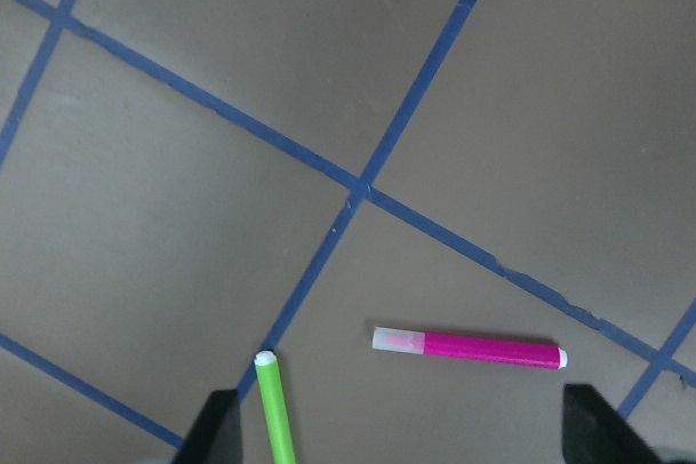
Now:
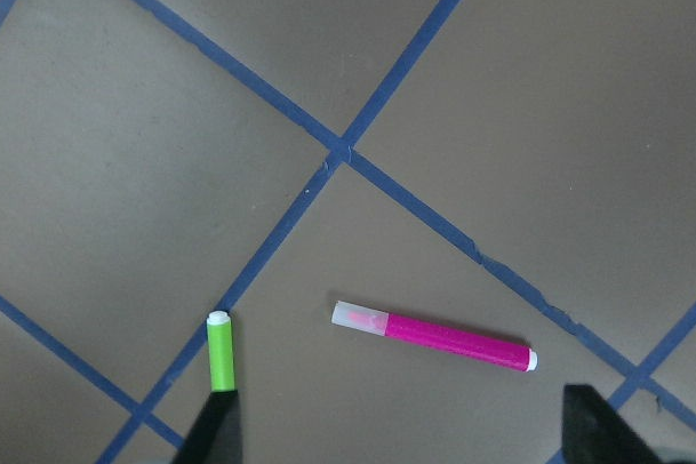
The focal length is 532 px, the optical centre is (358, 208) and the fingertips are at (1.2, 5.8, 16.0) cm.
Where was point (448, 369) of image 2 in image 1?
[485, 377]
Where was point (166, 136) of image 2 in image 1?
[195, 196]
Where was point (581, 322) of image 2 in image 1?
[602, 317]
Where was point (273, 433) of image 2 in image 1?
[329, 458]
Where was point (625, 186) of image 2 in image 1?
[628, 189]
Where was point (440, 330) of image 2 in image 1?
[474, 342]
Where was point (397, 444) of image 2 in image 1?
[446, 452]
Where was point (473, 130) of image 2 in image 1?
[482, 156]
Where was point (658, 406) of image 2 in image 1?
[683, 383]
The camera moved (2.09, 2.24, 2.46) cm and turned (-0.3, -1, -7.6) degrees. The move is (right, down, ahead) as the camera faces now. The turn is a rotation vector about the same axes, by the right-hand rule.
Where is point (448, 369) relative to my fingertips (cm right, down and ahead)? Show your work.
In image 1: (485, 377)
Lens distortion: small
Without the rotation = (485, 377) rotated by (0.3, 1, 7.6) degrees = (471, 391)
Shift in x = 471 − 448 = 23 px
Pixels from centre = 471 − 358 = 113 px
Depth = (focal length × move right − pixels from centre × move ahead) / shift = (532 × 2.09 − 113 × 2.46) / 23 = (1111.88 − 277.98) / 23 = 833.9 / 23 = 36.3 cm
Right of the camera = (x − centre x) × depth / focal length = (448 − 358) × 36.3 / 532 = 6.1 cm
Down from the camera = (y − centre y) × depth / focal length = (369 − 208) × 36.3 / 532 = 11.0 cm
From the fingertips = (right, down, depth) − fingertips = (6.1, 11.0, 36.3) − (1.2, 5.8, 16.0) = (4.9, 5.2, 20.3) cm
If I closed now, would that point be between the fingertips? no
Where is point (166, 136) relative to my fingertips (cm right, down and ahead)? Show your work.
In image 1: (195, 196)
Lens distortion: small
Without the rotation = (195, 196) rotated by (0.3, 1, 7.6) degrees = (208, 173)
Shift in x = 208 − 166 = 42 px
Pixels from centre = 208 − 358 = -150 px
Depth = (focal length × move right − pixels from centre × move ahead) / shift = (532 × 2.09 − (-150) × 2.46) / 42 = (1111.88 − (-369)) / 42 = 1480.88 / 42 = 35.3 cm
Right of the camera = (x − centre x) × depth / focal length = (166 − 358) × 35.3 / 532 = -12.7 cm
Down from the camera = (y − centre y) × depth / focal length = (136 − 208) × 35.3 / 532 = -4.8 cm
From the fingertips = (right, down, depth) − fingertips = (-12.7, -4.8, 35.3) − (1.2, 5.8, 16.0) = (-13.9, -10.6, 19.3) cm
If I closed now, would that point be between the fingertips? no
